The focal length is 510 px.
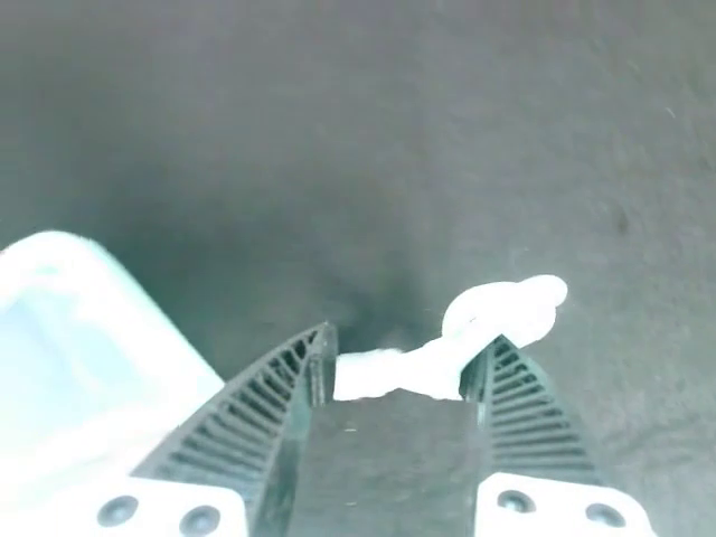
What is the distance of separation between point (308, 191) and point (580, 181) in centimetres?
11.1

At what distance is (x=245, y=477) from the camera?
0.09 meters

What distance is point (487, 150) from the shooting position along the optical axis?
208 mm

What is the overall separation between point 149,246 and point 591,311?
186mm

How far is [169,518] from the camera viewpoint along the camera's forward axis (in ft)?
0.24

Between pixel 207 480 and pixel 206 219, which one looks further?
pixel 206 219

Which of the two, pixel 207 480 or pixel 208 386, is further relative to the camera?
pixel 208 386

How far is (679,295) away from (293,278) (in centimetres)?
15.6

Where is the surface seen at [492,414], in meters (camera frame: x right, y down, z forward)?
(0.027, 0.030, 0.099)

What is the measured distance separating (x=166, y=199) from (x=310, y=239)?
6.5 cm

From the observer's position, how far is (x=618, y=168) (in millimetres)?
204

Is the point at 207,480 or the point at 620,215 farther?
the point at 620,215

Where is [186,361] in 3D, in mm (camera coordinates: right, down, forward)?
(-69, 41, 210)

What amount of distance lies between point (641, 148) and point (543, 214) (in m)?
0.05

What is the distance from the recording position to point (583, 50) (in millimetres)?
205

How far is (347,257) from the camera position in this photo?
0.21 meters

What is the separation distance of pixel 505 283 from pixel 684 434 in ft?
0.30

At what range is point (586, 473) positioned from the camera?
0.08 metres

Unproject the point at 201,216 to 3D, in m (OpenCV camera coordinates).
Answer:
(-0.065, -0.020, 0.218)

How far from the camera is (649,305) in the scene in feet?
0.67

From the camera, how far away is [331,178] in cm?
21.3
